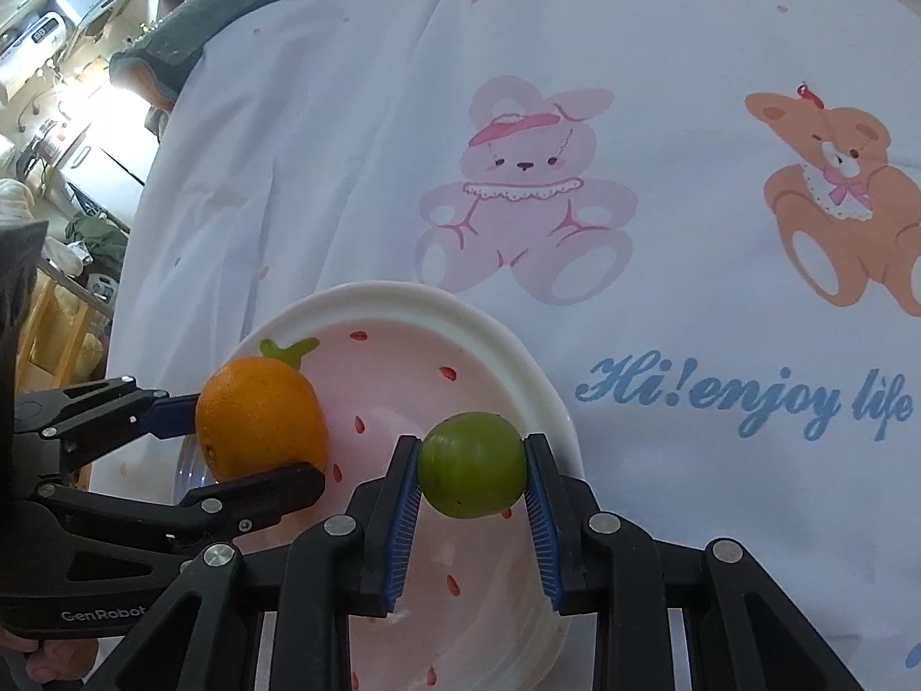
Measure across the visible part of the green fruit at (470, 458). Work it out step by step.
Physical span: about 2.8 cm
Endpoints: (467, 412), (475, 517)
Span in the image = sqrt((475 - 467)^2 + (517 - 412)^2) = 105 px
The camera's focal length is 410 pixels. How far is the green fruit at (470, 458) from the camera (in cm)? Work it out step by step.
Depth = focal length * physical span / span in the image = 410 * 2.8 / 105 = 10.9 cm
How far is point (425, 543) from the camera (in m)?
0.145
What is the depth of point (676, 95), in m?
0.174
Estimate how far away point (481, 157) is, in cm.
21.2
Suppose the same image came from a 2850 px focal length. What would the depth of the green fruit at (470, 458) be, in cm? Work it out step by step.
Depth = focal length * physical span / span in the image = 2850 * 2.8 / 105 = 76.0 cm
